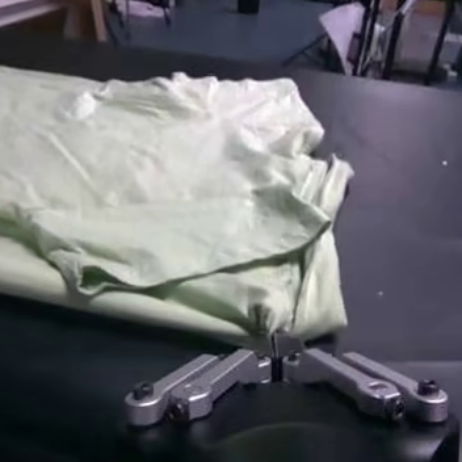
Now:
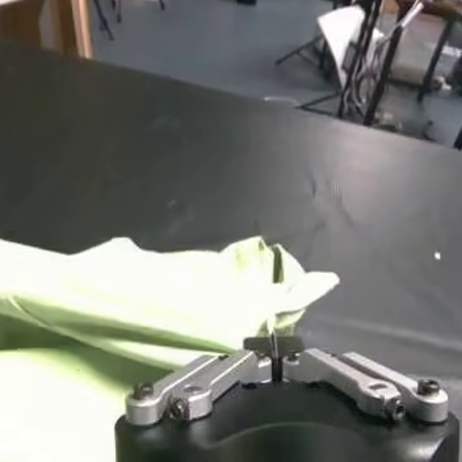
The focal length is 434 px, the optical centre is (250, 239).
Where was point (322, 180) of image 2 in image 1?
[338, 118]
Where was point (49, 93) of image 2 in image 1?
[93, 71]
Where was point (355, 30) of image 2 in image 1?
[356, 23]
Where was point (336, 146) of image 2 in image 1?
[349, 95]
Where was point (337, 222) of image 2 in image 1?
[355, 146]
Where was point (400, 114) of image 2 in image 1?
hidden
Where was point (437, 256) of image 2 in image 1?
[446, 165]
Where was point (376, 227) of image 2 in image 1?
[389, 148]
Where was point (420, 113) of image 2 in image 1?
hidden
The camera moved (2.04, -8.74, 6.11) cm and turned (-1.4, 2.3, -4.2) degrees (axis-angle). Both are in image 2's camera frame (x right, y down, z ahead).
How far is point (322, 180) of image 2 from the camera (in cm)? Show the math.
Match in image 1: (338, 118)
Lens distortion: small
With the camera's turn undone = (338, 118) rotated by (1.4, -2.3, 4.2) degrees = (330, 114)
Shift in y = 114 − 180 = -66 px
Pixels from centre = 114 − 239 = -125 px
Depth = (focal length × move down − pixels from centre × move ahead) ÷ shift = (434 × (-8.74) − (-125) × 6.11) ÷ (-66) = (-3793.16 − (-763.75)) ÷ (-66) = -3029.41 ÷ (-66) = 45.9 cm
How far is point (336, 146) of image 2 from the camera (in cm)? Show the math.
Match in image 1: (349, 95)
Lens distortion: small
With the camera's turn undone = (349, 95) rotated by (1.4, -2.3, 4.2) degrees = (342, 91)
Shift in y = 91 − 146 = -55 px
Pixels from centre = 91 − 239 = -148 px
Depth = (focal length × move down − pixels from centre × move ahead) ÷ shift = (434 × (-8.74) − (-148) × 6.11) ÷ (-55) = (-3793.16 − (-904.28)) ÷ (-55) = -2888.88 ÷ (-55) = 52.5 cm
